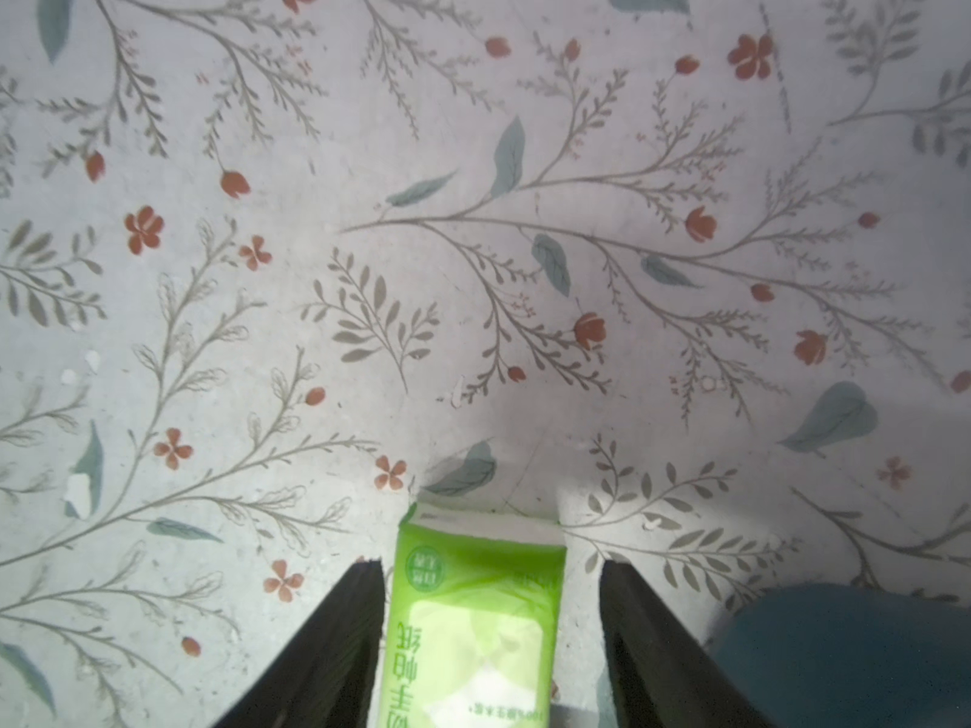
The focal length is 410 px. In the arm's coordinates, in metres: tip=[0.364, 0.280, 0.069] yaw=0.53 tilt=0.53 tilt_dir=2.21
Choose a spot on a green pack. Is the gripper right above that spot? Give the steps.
Green pack: at (477, 565)
Spot straight below the gripper: (497, 546)
Offset right in the picture: about -0.006 m
Offset up in the picture: about -0.005 m
Picture right, in the arm's axes = (cos(yaw), sin(yaw)) = (cos(0.53), sin(0.53)) = (0.863, 0.506)
Picture up, in the arm's axes = (-sin(yaw), cos(yaw)) = (-0.506, 0.863)
Move = offset right * picture right + offset up * picture up = -0.006 * (0.863, 0.506) + (-0.005) * (-0.506, 0.863) = (-0.003, -0.007) m
Target = tip + move = (0.364, 0.280) + (-0.003, -0.007) = (0.361, 0.273) m
Length of the move = sqrt((-0.003)^2 + (-0.007)^2) = 0.008 m
Lined up (within 0.02 m)? 0.008 < 0.02, so yes
